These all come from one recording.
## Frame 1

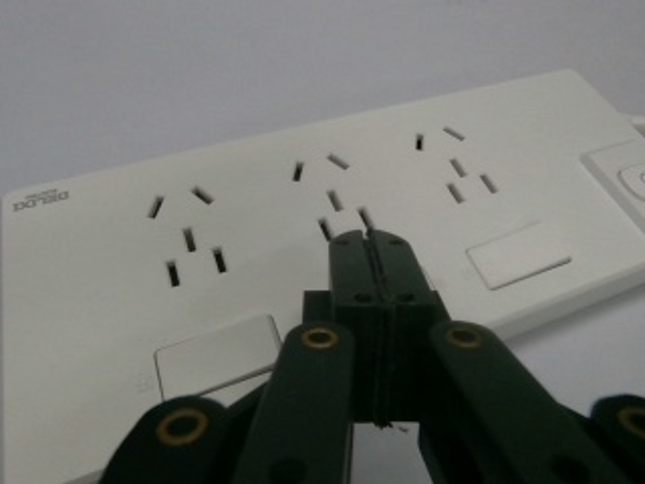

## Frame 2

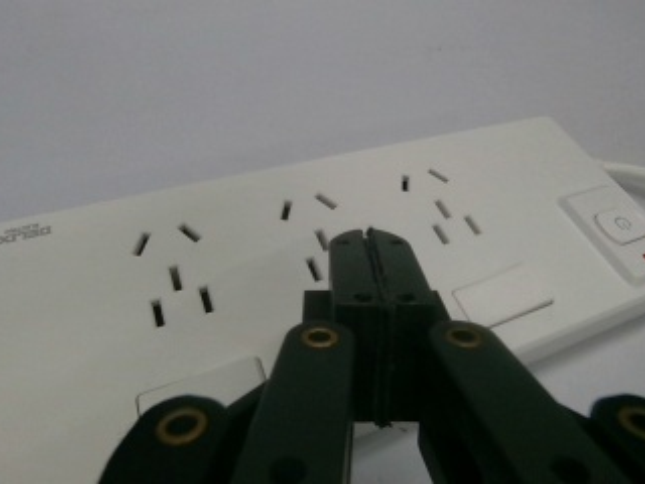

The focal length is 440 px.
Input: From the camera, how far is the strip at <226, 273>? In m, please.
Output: Approx. 0.124m.
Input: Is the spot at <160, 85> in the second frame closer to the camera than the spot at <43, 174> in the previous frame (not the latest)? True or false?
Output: False.
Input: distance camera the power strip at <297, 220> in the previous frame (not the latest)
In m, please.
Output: Approx. 0.129m.
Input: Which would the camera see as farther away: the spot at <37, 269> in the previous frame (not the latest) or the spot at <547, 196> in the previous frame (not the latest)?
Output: The spot at <547, 196> in the previous frame (not the latest).
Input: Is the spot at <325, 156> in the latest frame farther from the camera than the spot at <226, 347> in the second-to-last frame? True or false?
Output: True.
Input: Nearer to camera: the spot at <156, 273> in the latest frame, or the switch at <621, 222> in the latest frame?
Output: The spot at <156, 273> in the latest frame.
